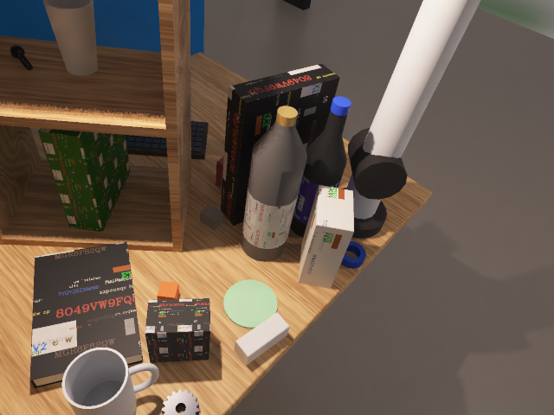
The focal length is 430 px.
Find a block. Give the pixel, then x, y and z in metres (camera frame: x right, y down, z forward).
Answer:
(261, 338), at (-0.024, 0.207, 0.679)

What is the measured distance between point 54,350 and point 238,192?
0.389 m

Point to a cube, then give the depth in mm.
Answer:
(168, 290), 718 mm

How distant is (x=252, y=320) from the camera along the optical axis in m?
0.731

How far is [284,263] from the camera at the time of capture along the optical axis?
827 millimetres

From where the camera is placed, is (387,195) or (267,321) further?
(387,195)

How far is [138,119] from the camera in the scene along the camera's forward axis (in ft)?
2.003

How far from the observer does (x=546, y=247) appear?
6.988 ft

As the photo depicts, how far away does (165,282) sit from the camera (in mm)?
729

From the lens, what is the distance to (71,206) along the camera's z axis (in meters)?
0.751

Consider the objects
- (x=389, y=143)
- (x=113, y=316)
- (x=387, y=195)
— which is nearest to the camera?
(x=113, y=316)

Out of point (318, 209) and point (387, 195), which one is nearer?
point (318, 209)

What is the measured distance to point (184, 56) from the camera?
65.4cm

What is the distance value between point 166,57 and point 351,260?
501 mm

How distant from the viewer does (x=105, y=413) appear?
0.532m

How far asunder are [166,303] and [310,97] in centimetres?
41.3

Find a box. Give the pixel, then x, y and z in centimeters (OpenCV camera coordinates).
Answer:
(178, 329), at (-13.7, 17.1, 60.3)

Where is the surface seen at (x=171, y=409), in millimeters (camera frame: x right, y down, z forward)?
(-148, 284, 606)

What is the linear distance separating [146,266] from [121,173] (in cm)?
20.6

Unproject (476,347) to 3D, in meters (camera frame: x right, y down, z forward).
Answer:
(0.785, 0.553, 1.690)
